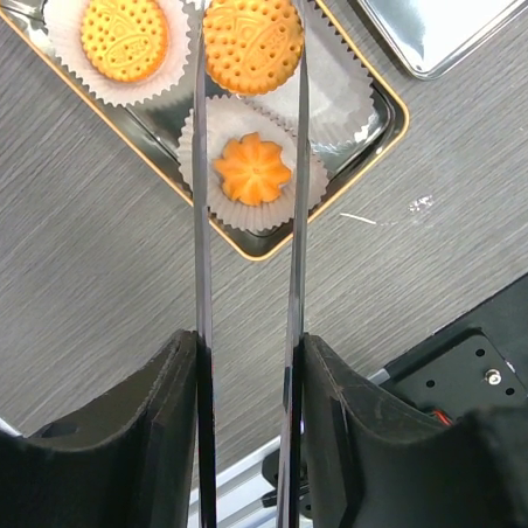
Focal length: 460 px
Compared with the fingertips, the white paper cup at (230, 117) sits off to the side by 1.2 cm left.
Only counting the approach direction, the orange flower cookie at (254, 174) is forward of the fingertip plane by 14.4 cm.
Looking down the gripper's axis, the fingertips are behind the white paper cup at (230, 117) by 16.4 cm.
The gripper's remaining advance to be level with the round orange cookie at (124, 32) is 18.4 cm.
